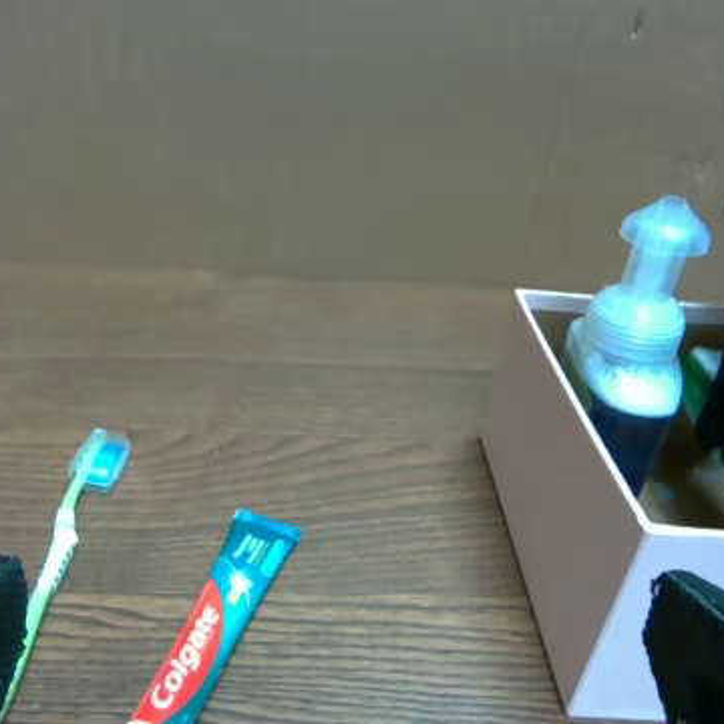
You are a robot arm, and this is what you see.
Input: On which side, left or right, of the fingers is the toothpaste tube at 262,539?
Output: Left
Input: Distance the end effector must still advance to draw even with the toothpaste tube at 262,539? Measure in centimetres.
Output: 17.5 centimeters
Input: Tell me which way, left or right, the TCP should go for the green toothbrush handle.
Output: Left
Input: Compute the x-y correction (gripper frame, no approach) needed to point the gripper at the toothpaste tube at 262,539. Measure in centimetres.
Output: Left: 3.4 centimeters and down: 14.2 centimeters
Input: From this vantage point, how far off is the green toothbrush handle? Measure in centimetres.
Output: 31.0 centimeters
